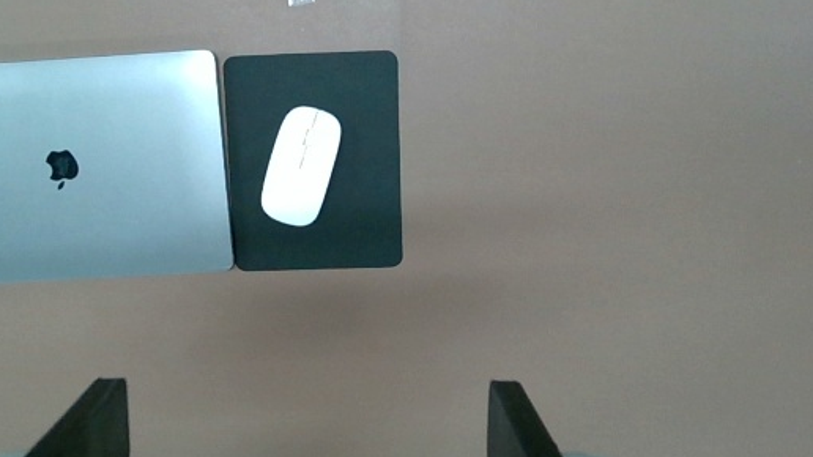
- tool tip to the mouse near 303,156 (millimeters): 404
